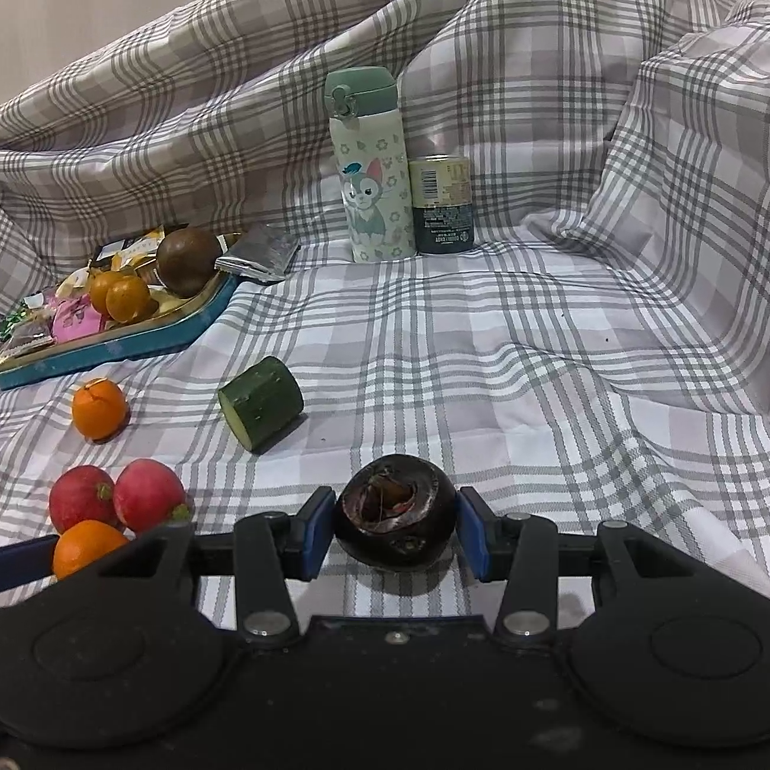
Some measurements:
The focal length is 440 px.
the dark round fruit at pixel column 395, row 512 width (cm): 4
sensor-to-dark round fruit at pixel column 395, row 512 distance (cm): 13
measured depth of the plaid cloth (cm): 25
